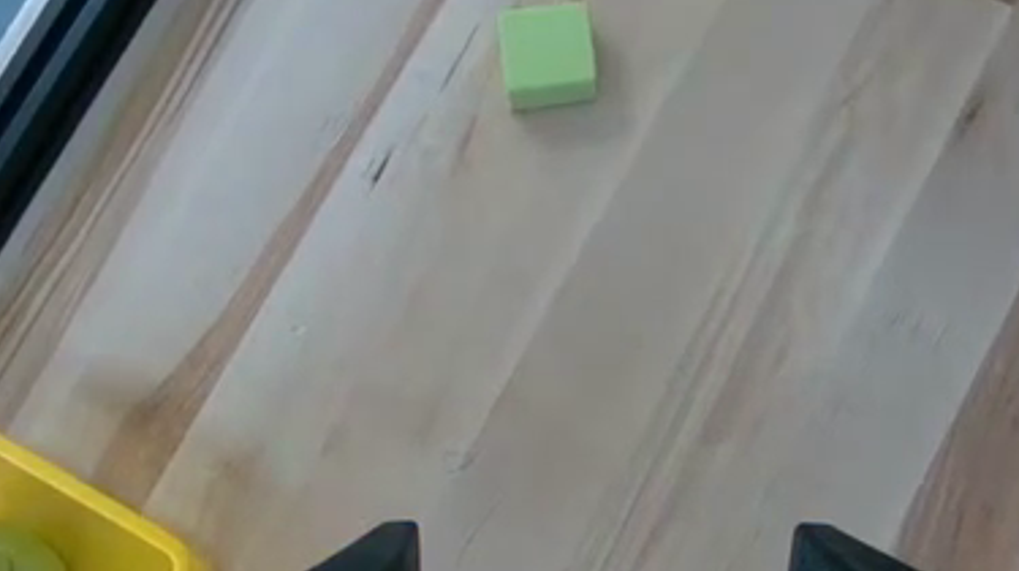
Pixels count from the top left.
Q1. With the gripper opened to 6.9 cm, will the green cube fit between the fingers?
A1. Yep.

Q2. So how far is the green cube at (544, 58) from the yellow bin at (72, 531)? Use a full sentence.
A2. The actual distance between the green cube and the yellow bin is close to 22.7 cm.

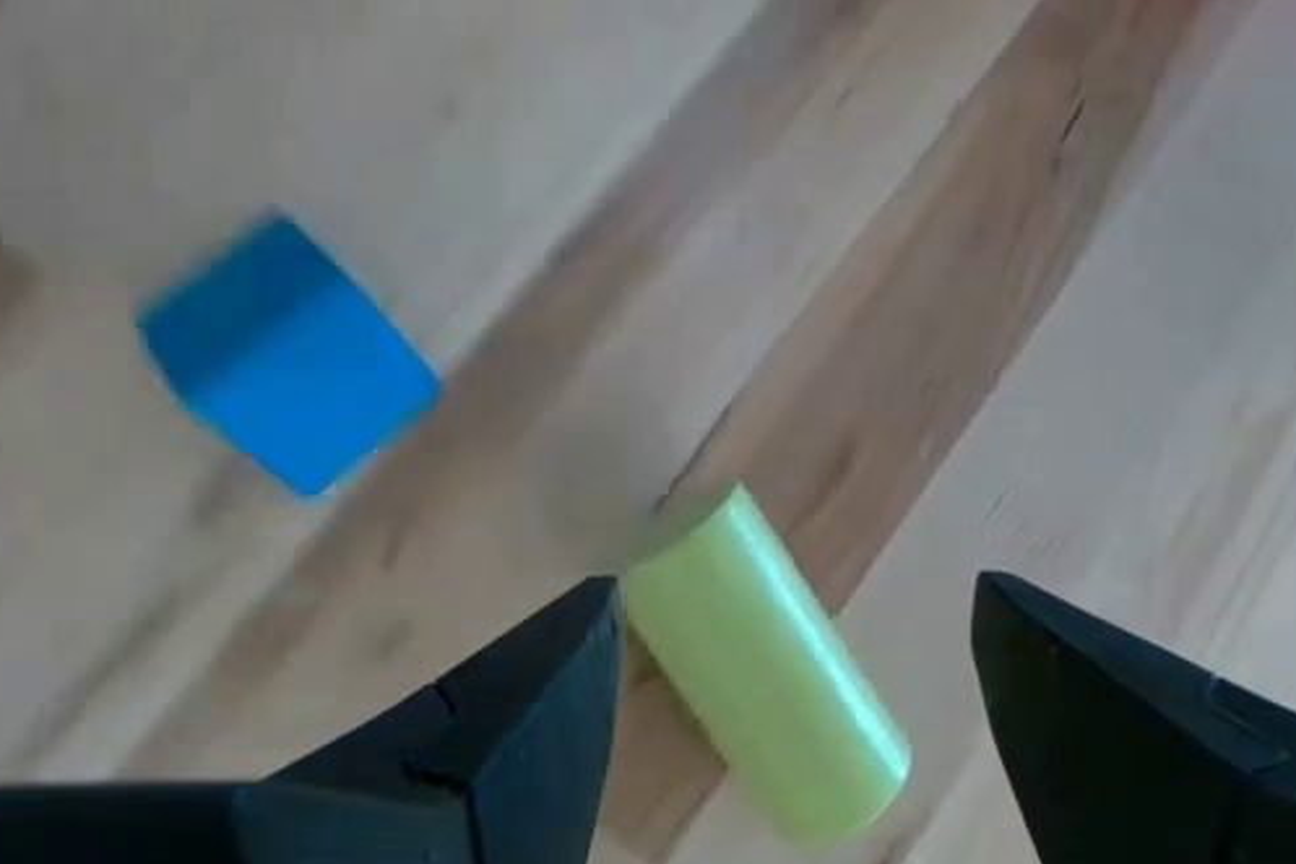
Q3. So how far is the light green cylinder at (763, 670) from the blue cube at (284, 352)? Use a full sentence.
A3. The actual distance between the light green cylinder and the blue cube is close to 9.1 cm.

